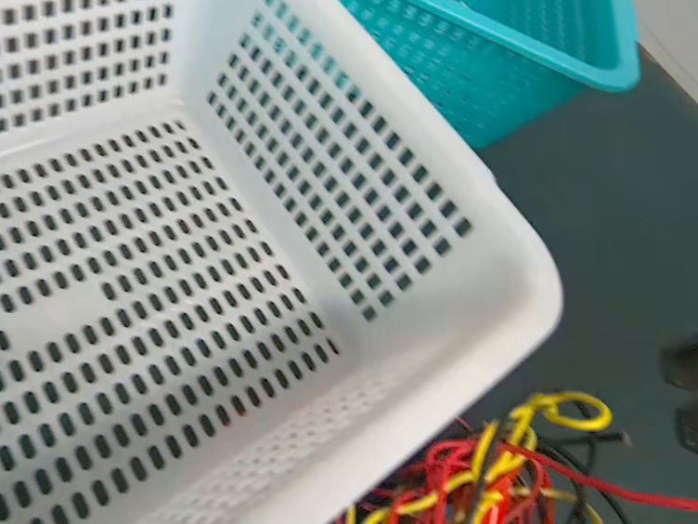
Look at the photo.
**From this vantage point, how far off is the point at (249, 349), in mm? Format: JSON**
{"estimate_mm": 320}

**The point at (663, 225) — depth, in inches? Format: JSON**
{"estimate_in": 21.5}

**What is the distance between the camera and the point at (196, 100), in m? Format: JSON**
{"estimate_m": 0.381}

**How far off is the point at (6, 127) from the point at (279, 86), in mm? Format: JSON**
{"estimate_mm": 152}

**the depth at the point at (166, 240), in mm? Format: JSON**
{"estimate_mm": 329}

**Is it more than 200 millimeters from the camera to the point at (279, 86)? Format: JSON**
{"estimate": true}

